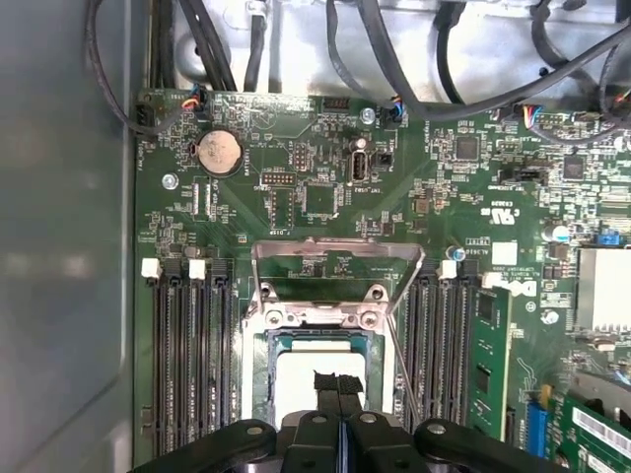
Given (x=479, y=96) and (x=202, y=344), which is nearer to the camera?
(x=202, y=344)

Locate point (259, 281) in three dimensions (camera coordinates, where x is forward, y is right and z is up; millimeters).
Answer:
(194, -27, -19)

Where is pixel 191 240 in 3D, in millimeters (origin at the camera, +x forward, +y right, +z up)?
(191, -60, 1)

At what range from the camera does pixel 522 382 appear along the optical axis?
0.207 metres

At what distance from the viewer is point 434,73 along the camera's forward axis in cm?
20.7

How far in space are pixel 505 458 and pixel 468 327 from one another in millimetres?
110

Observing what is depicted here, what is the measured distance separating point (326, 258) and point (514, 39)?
6.28 inches

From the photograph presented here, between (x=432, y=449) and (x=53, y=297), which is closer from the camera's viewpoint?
(x=432, y=449)

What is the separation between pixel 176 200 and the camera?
0.623 ft

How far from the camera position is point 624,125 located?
189 millimetres

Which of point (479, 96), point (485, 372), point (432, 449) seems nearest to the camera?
point (432, 449)

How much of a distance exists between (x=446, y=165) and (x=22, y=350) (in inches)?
7.44

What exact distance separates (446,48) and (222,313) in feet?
0.579

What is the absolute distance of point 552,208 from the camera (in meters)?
0.204

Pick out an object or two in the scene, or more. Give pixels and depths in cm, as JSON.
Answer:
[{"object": "motherboard", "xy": [325, 197], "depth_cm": 19.5}]

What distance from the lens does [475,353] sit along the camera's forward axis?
0.194 m

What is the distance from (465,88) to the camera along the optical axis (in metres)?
0.211

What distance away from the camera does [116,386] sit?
17.7 centimetres
